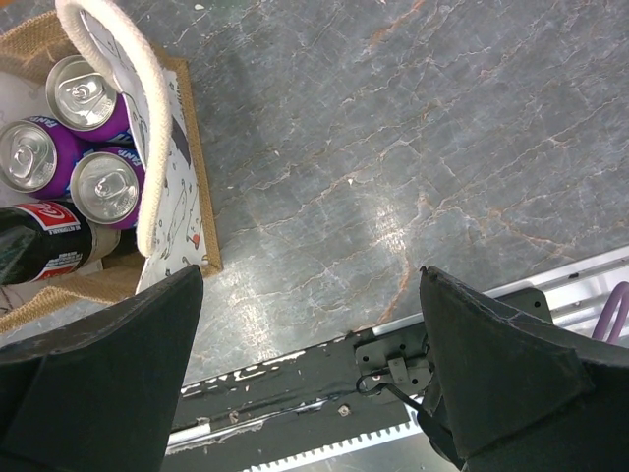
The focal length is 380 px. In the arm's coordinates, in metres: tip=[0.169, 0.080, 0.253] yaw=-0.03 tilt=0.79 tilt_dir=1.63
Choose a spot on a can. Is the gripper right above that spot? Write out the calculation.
Can: at (84, 102)
Spot straight below the gripper: (334, 229)
Error right in the image ≈ -0.179 m
Error up in the image ≈ 0.103 m
Image right, in the arm's axes = (cos(yaw), sin(yaw)) = (cos(-0.03), sin(-0.03)) = (1.000, -0.030)
Image up, in the arm's axes = (-sin(yaw), cos(yaw)) = (0.030, 1.000)
Move = error right × image right + error up × image up = -0.179 × (1.000, -0.030) + 0.103 × (0.030, 1.000) = (-0.176, 0.108) m
New position = tip + move = (0.169, 0.080) + (-0.176, 0.108) = (-0.007, 0.188) m
Distance to move = √((-0.176)² + 0.108²) = 0.206 m
Lined up (within 0.02 m)? 0.206 ≥ 0.02, so no
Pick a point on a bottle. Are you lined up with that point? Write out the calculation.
Bottle: at (49, 240)
Spot straight below the gripper: (334, 229)
Error right in the image ≈ -0.193 m
Error up in the image ≈ 0.003 m
Image right, in the arm's axes = (cos(yaw), sin(yaw)) = (cos(-0.03), sin(-0.03)) = (1.000, -0.030)
Image up, in the arm's axes = (-sin(yaw), cos(yaw)) = (0.030, 1.000)
Move = error right × image right + error up × image up = -0.193 × (1.000, -0.030) + 0.003 × (0.030, 1.000) = (-0.193, 0.009) m
New position = tip + move = (0.169, 0.080) + (-0.193, 0.009) = (-0.024, 0.089) m
Distance to move = √((-0.193)² + 0.009²) = 0.193 m
Lined up (within 0.02 m)? 0.193 ≥ 0.02, so no
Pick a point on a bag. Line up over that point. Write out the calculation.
Bag: at (92, 29)
Spot straight below the gripper: (334, 229)
Error right in the image ≈ -0.130 m
Error up in the image ≈ 0.127 m
Image right, in the arm's axes = (cos(yaw), sin(yaw)) = (cos(-0.03), sin(-0.03)) = (1.000, -0.030)
Image up, in the arm's axes = (-sin(yaw), cos(yaw)) = (0.030, 1.000)
Move = error right × image right + error up × image up = -0.130 × (1.000, -0.030) + 0.127 × (0.030, 1.000) = (-0.126, 0.131) m
New position = tip + move = (0.169, 0.080) + (-0.126, 0.131) = (0.043, 0.211) m
Distance to move = √((-0.126)² + 0.131²) = 0.182 m
Lined up before the move (within 0.02 m)? 0.182 ≥ 0.02, so no
